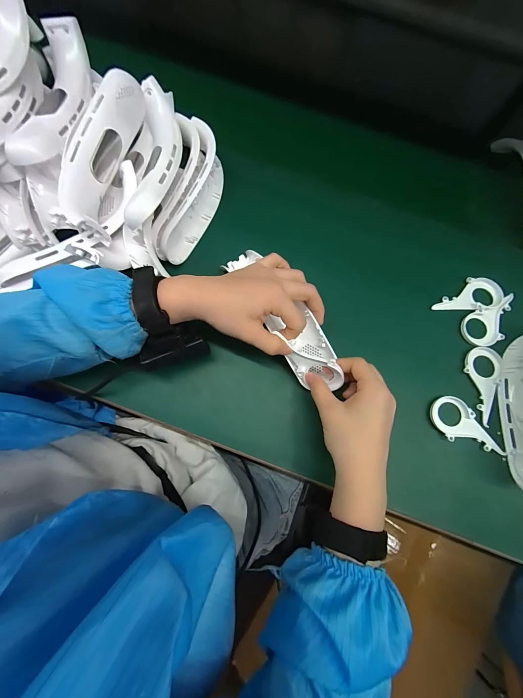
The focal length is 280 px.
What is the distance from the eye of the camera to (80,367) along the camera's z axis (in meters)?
0.301

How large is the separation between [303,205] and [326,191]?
1.65 inches

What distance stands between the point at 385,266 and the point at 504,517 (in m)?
0.333

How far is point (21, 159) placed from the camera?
0.963ft

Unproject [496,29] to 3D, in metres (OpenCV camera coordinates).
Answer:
(0.409, -0.556, 0.491)

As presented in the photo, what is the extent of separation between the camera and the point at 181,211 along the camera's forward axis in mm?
341

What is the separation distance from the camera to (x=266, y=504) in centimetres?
46.4

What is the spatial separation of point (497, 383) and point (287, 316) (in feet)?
0.934

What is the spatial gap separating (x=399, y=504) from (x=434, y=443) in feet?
0.268

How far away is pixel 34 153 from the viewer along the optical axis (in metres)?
0.293

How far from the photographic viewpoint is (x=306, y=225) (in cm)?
43.4

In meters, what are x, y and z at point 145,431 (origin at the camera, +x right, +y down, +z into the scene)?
(-0.178, 0.127, 0.431)

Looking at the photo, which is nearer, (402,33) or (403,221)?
(403,221)

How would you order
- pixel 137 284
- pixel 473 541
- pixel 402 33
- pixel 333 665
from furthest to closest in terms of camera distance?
pixel 402 33, pixel 473 541, pixel 137 284, pixel 333 665

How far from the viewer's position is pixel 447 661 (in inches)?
21.88

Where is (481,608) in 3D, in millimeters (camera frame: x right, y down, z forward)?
(470, 555, 602)

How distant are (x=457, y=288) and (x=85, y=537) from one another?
0.469 m

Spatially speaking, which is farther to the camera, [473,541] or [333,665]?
[473,541]

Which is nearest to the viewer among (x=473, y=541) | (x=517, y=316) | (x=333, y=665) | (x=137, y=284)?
(x=333, y=665)

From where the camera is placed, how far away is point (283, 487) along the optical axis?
0.483 metres

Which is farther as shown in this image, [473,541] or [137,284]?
[473,541]

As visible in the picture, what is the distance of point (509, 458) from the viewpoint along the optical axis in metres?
0.329

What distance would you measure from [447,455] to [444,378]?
0.296ft
